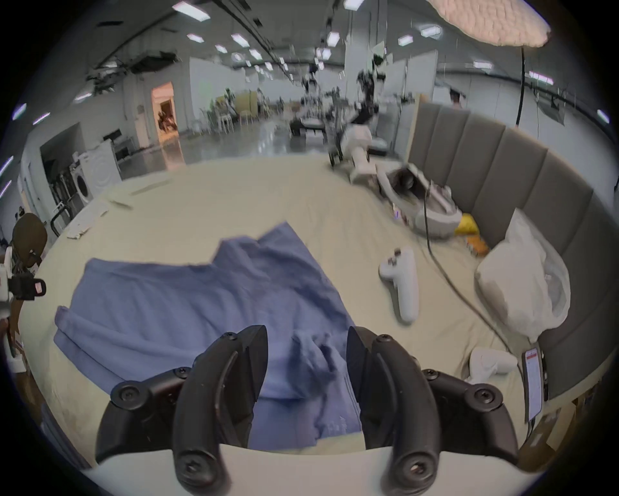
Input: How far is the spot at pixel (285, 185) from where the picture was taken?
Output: 523 millimetres
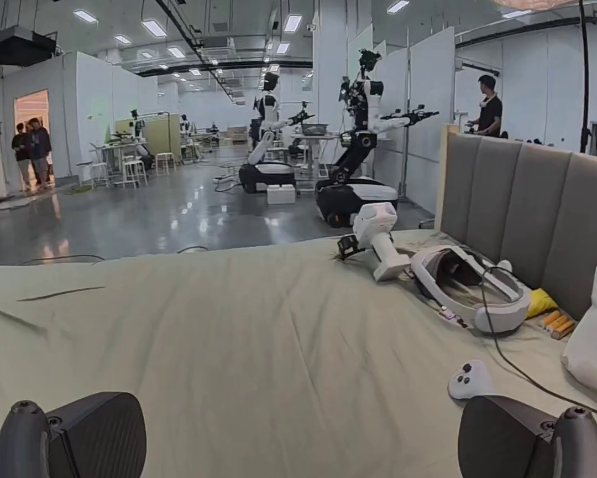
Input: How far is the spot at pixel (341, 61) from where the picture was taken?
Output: 5213 millimetres
